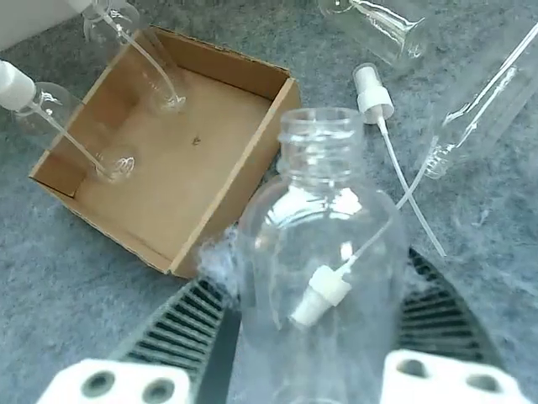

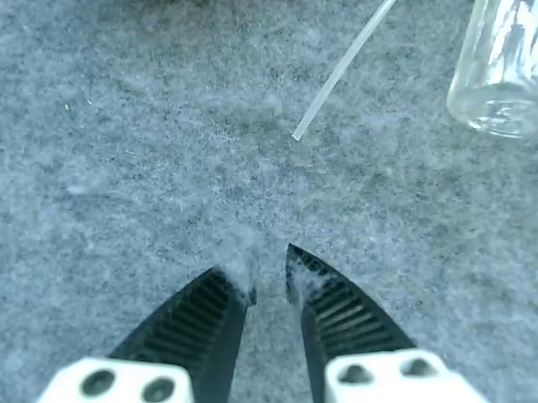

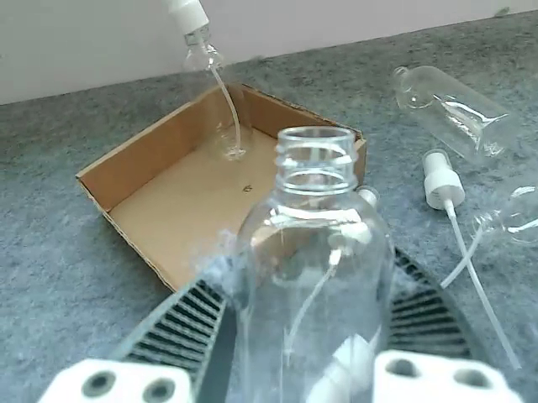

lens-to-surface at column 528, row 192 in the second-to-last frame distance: 5 in
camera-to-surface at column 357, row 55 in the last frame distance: 16 in
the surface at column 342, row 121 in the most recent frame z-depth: 13 in
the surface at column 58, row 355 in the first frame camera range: 11 in
